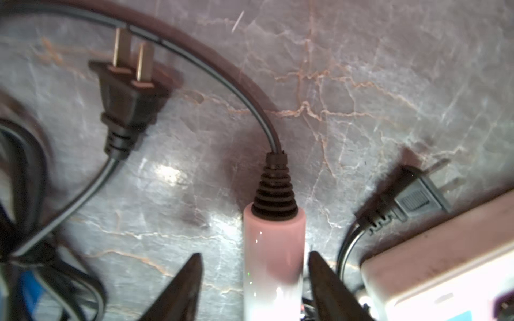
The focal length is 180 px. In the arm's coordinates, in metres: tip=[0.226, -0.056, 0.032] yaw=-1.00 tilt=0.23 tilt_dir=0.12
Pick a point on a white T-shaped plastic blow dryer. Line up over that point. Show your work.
White T-shaped plastic blow dryer: at (273, 244)
Where the gripper would land: (255, 261)
Gap right in the picture ≈ 0.008 m
Gap up in the picture ≈ 0.015 m
Picture right, in the arm's axes = (cos(yaw), sin(yaw)) = (cos(-1.00), sin(-1.00)) = (0.540, -0.841)
Picture up, in the arm's axes = (-sin(yaw), cos(yaw)) = (0.841, 0.540)
Move = gap right × picture right + gap up × picture up = 0.008 × (0.540, -0.841) + 0.015 × (0.841, 0.540) = (0.017, 0.001) m
New position = tip + move = (0.226, -0.056) + (0.017, 0.001) = (0.243, -0.055) m
Distance to move = √(0.017² + 0.001²) = 0.017 m
Lined up to begin with (within 0.02 m)? 0.017 < 0.02, so yes
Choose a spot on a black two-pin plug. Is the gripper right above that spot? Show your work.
Black two-pin plug: at (125, 91)
Where the gripper would land: (255, 261)
Gap right in the picture ≈ -0.054 m
Gap up in the picture ≈ 0.080 m
Picture right, in the arm's axes = (cos(yaw), sin(yaw)) = (cos(-1.00), sin(-1.00)) = (0.540, -0.841)
Picture up, in the arm's axes = (-sin(yaw), cos(yaw)) = (0.841, 0.540)
Move = gap right × picture right + gap up × picture up = -0.054 × (0.540, -0.841) + 0.080 × (0.841, 0.540) = (0.038, 0.089) m
New position = tip + move = (0.226, -0.056) + (0.038, 0.089) = (0.264, 0.033) m
Distance to move = √(0.038² + 0.089²) = 0.097 m
Lined up (within 0.02 m)? 0.097 ≥ 0.02, so no
